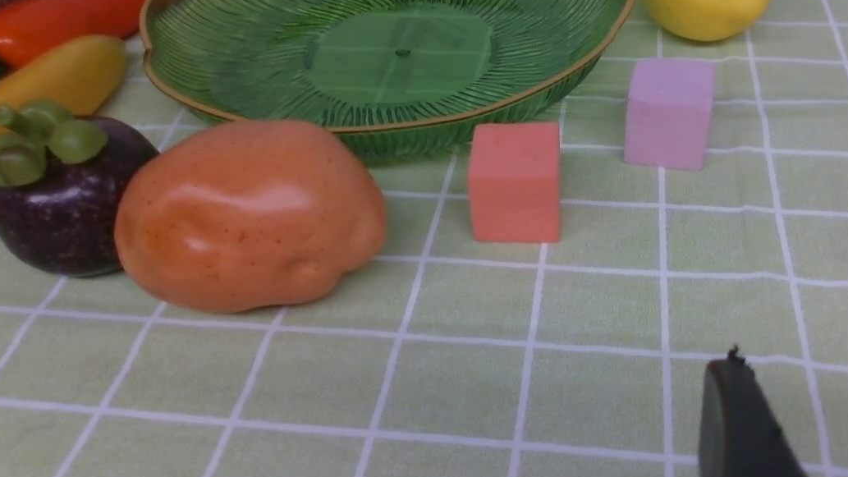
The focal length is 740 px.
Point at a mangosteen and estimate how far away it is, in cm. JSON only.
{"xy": [62, 163], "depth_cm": 27.8}
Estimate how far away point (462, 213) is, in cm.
31.8
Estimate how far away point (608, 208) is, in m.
0.315
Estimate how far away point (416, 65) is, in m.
0.403
